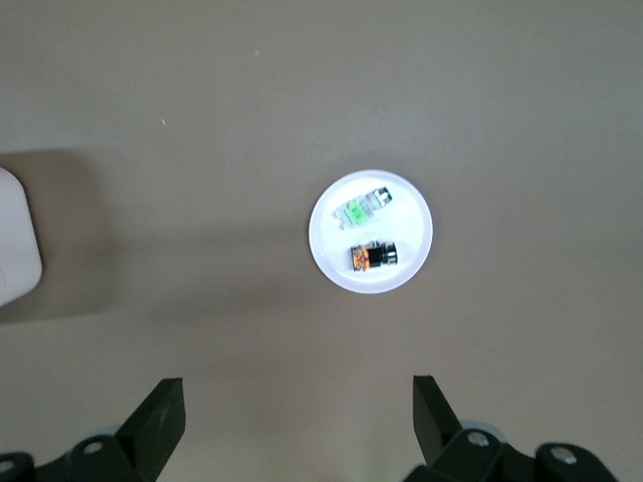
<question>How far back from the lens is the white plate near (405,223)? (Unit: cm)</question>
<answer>59.2 cm</answer>
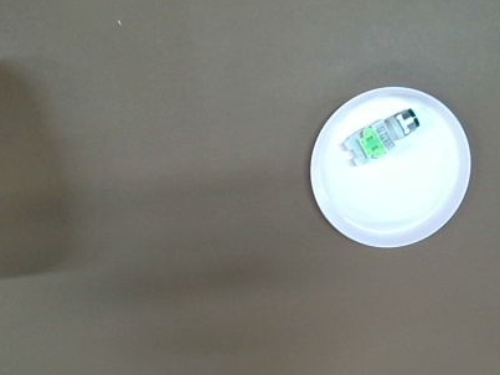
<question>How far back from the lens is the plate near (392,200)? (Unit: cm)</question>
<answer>57.8 cm</answer>
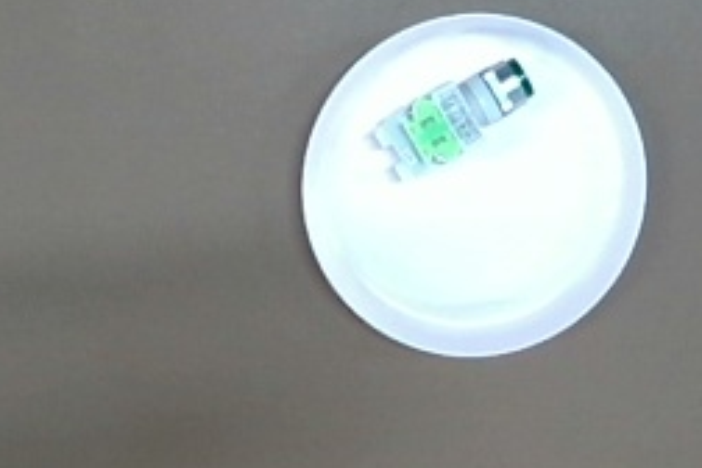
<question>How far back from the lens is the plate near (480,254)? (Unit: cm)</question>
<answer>60.0 cm</answer>
